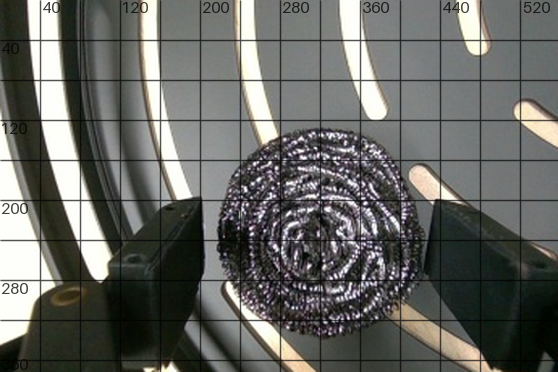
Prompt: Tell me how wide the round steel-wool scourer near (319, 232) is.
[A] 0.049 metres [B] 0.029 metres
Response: A

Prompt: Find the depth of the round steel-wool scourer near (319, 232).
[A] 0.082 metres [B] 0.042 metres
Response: A

